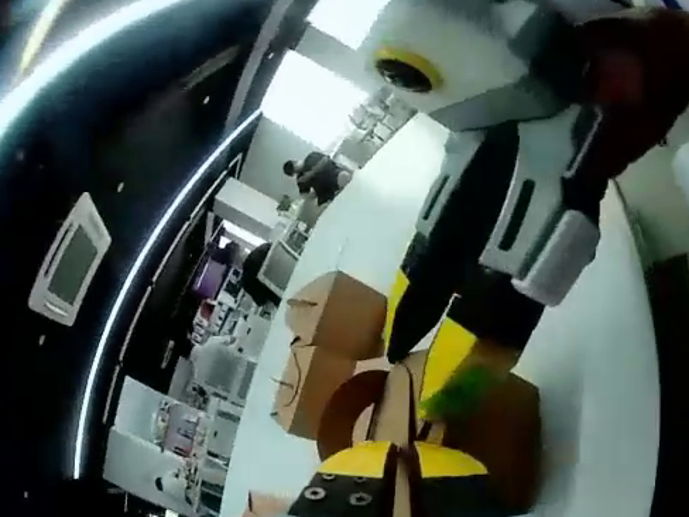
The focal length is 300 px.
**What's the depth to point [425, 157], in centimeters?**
Around 56cm.

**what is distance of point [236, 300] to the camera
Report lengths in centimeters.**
The camera is 345cm from point [236, 300].

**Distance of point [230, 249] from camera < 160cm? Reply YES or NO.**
NO

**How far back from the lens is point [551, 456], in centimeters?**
About 11cm from the camera.

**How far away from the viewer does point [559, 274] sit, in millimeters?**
72mm from the camera.

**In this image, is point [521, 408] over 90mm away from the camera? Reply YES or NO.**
YES

